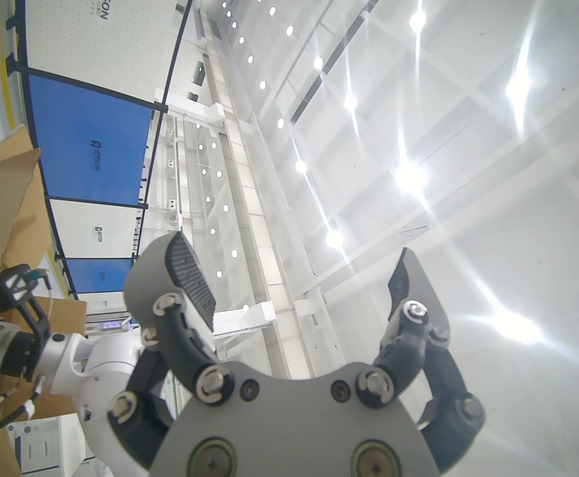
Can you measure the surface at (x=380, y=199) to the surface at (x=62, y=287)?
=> 5.53 meters
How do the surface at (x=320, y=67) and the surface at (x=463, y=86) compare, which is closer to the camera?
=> the surface at (x=463, y=86)
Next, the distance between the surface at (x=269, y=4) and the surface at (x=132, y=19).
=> 6.45 meters
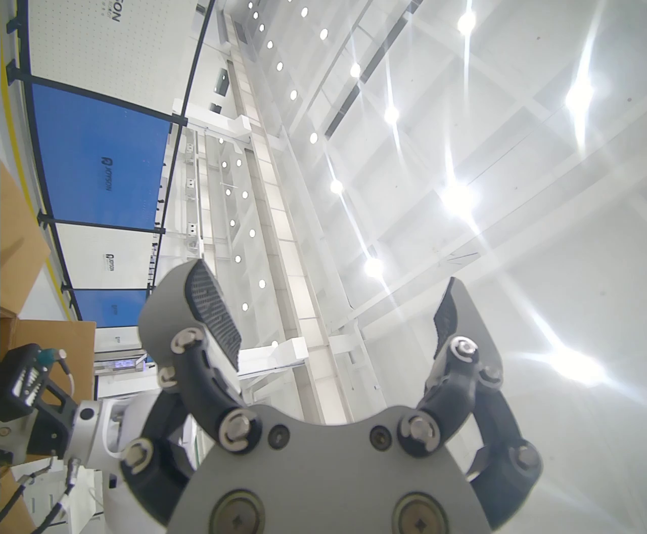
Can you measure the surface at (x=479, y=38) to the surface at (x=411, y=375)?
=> 5.12 meters
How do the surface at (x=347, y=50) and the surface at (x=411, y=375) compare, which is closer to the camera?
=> the surface at (x=411, y=375)
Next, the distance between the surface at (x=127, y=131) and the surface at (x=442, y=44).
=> 4.37 meters
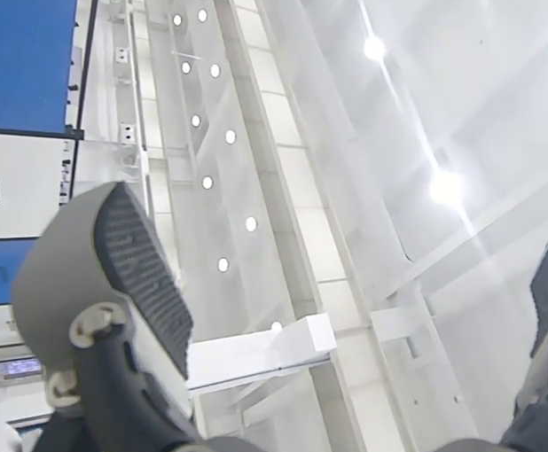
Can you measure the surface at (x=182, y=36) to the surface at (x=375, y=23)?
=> 4.69 meters
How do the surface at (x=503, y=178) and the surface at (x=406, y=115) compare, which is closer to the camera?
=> the surface at (x=503, y=178)
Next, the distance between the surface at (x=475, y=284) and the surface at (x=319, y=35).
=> 3.96 meters
